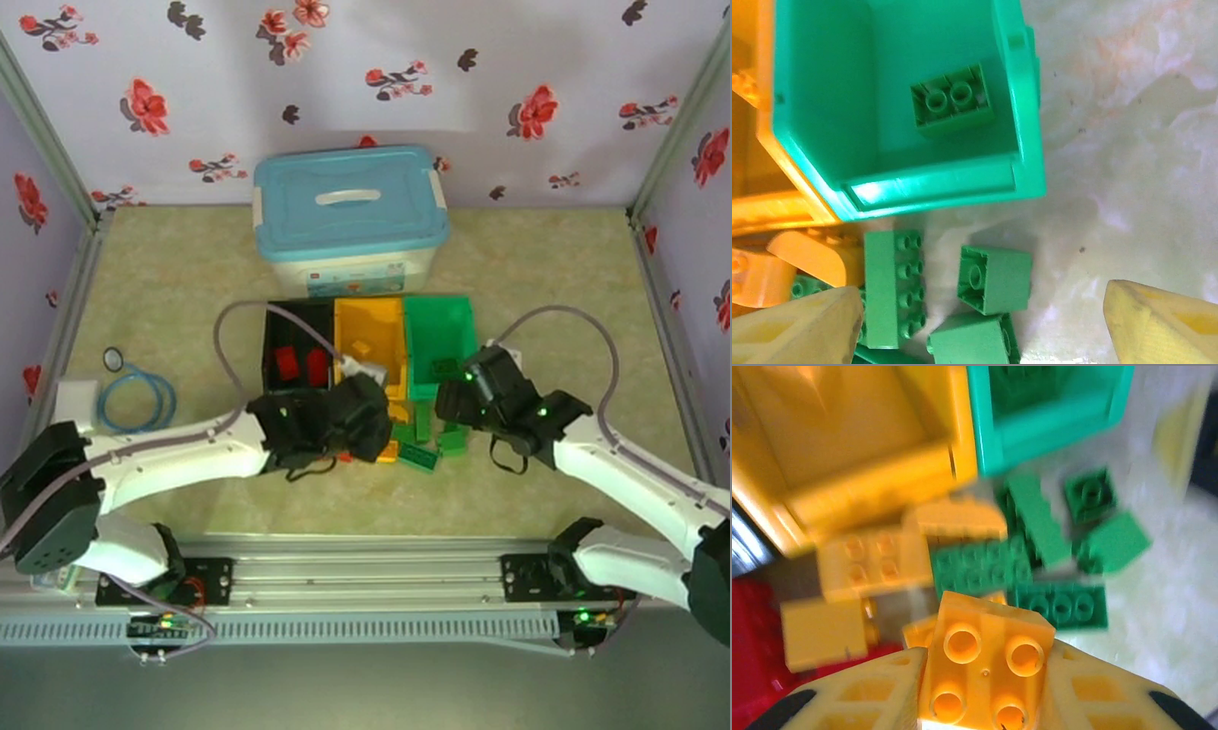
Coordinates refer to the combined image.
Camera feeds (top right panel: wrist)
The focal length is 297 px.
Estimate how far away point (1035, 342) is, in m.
0.171
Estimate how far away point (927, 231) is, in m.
0.197
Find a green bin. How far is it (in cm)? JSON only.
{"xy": [1032, 137], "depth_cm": 13.1}
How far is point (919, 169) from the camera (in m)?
0.155
